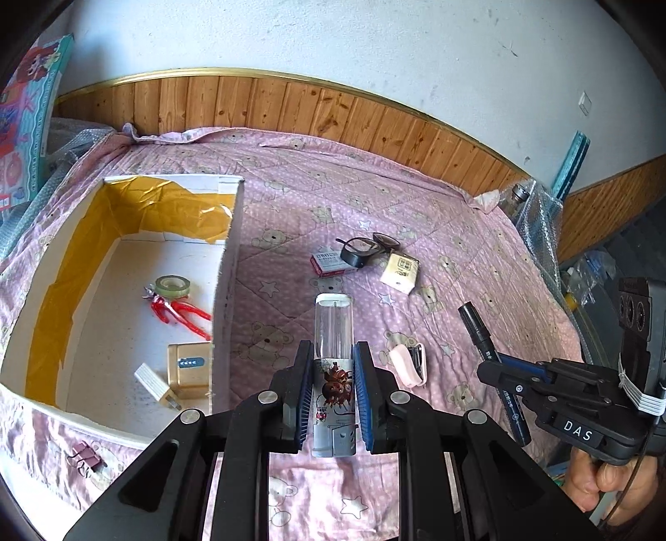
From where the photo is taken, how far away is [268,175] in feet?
1.691

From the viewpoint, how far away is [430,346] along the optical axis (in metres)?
0.337

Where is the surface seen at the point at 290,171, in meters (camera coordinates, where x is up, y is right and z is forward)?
(0.256, -0.097, 0.552)

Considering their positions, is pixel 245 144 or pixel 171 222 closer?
pixel 171 222

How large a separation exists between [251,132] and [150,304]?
1.695 ft

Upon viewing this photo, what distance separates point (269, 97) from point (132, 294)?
548 millimetres

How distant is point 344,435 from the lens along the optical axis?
0.099 m

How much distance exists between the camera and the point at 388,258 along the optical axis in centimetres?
44.0

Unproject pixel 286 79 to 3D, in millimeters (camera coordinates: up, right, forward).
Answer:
(494, -112, 475)

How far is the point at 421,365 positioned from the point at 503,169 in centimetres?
81.9

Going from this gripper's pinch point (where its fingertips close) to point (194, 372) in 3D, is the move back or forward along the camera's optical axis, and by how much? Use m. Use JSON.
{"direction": "forward", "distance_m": 0.059}

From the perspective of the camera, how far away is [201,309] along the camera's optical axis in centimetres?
27.8

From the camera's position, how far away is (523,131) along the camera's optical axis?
58.4 cm

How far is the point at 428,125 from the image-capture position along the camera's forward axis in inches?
23.53

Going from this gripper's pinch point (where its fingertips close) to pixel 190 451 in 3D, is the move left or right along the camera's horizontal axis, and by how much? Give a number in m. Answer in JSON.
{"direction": "left", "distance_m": 0.038}

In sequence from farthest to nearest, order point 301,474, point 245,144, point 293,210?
point 245,144 > point 293,210 > point 301,474

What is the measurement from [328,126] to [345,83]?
130 mm

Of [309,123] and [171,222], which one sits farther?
[309,123]

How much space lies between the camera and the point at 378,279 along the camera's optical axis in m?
0.397

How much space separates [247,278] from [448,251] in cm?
41.2

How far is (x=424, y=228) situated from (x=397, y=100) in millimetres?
366

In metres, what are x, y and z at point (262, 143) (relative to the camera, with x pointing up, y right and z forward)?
(0.361, -0.185, 0.585)

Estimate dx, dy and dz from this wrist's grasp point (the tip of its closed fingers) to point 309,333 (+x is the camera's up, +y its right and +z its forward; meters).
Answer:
(-0.027, -0.028, 0.173)

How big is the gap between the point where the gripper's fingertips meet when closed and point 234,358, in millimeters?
172

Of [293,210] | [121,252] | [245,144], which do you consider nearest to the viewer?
[121,252]

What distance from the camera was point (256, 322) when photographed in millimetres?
293

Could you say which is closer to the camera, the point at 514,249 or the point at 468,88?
the point at 468,88
